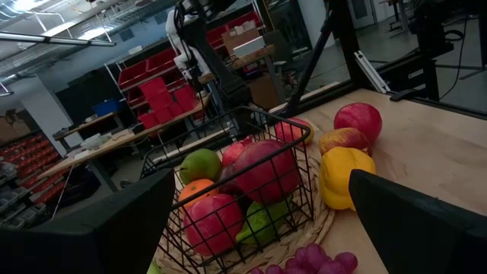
To fit around the red pomegranate seen at (210,205), the fingers should spread 72 mm.
